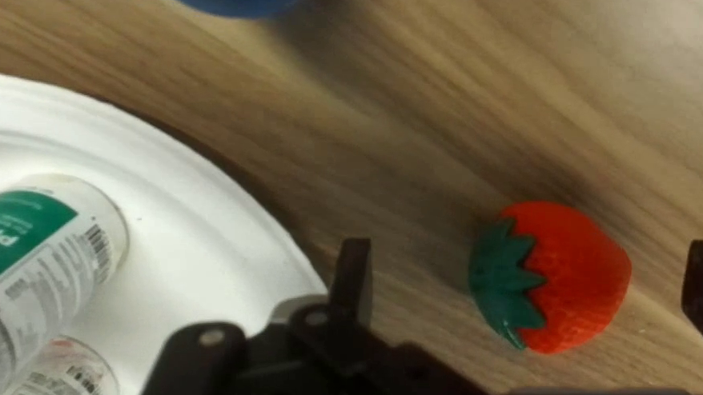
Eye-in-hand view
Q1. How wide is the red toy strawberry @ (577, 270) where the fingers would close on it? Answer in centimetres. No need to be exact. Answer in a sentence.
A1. Width-wise, the red toy strawberry @ (577, 270) comes in at 4 centimetres.

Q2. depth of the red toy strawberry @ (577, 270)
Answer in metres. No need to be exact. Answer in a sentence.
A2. Along the camera's viewing axis, the red toy strawberry @ (577, 270) is 0.16 metres out.

